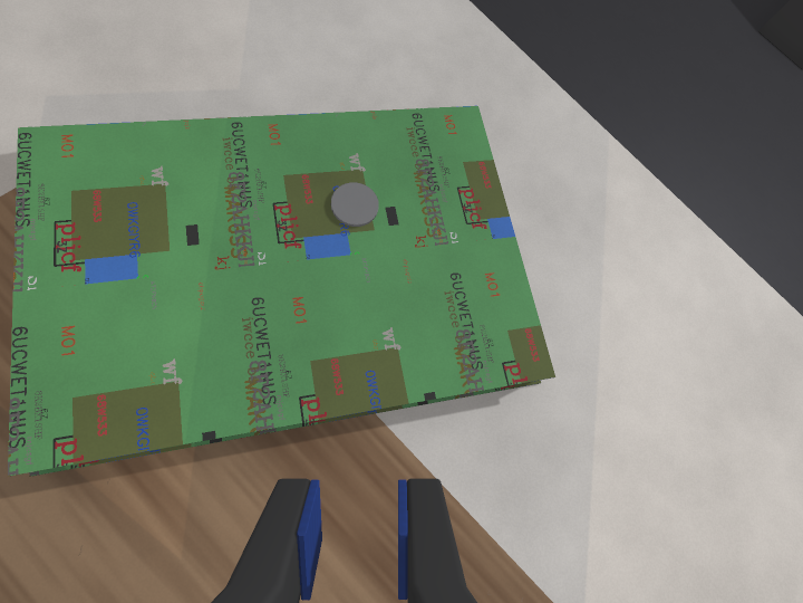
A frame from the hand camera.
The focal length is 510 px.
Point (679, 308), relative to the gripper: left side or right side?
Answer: right
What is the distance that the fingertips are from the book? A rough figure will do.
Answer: approx. 12 cm
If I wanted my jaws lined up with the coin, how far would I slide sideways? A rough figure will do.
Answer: 1 cm left
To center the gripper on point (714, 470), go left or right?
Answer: right
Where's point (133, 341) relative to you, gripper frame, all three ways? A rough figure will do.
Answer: 9 cm left, 1 cm up and 8 cm forward
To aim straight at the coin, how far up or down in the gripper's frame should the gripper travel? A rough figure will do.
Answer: 5 cm up
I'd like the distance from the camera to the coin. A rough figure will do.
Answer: approx. 21 cm
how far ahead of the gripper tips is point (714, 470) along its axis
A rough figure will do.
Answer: approx. 10 cm
